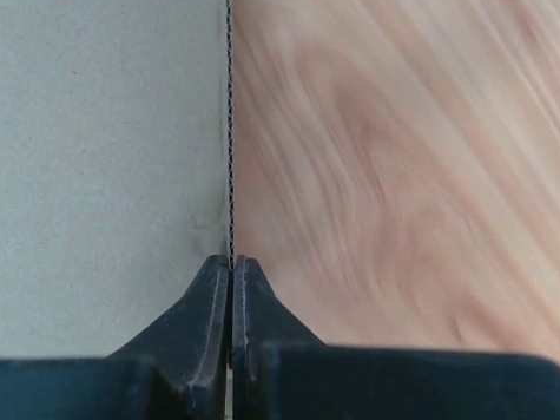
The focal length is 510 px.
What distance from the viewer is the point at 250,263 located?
140 mm

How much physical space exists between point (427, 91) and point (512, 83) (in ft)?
0.11

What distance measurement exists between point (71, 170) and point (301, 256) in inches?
3.51

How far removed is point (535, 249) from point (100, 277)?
0.17 m

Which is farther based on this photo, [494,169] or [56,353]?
[494,169]

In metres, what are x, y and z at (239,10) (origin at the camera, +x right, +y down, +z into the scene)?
(-0.014, -0.067, 0.169)

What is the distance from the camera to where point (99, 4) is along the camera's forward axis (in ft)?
0.51

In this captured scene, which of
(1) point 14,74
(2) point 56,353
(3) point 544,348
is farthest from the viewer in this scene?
(3) point 544,348

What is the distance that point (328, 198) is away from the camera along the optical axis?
0.19 meters

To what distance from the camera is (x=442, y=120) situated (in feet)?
0.63

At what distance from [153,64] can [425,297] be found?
0.14 m

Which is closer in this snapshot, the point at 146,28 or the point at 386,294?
the point at 146,28

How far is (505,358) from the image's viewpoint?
1.42 inches

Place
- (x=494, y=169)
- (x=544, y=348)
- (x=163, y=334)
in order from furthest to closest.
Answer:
(x=544, y=348) > (x=494, y=169) > (x=163, y=334)

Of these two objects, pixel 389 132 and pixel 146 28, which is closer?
pixel 146 28

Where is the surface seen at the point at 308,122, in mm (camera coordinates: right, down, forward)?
(10, -31, 183)

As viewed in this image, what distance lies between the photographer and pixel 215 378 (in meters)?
0.08

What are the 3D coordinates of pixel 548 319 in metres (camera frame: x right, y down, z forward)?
(0.112, 0.046, 0.223)

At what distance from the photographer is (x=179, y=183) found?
0.568 ft

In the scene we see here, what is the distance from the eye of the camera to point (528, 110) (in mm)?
198

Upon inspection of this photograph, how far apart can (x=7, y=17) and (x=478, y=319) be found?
0.684 ft

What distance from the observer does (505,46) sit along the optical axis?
190 millimetres

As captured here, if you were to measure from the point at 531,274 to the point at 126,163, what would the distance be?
0.17m
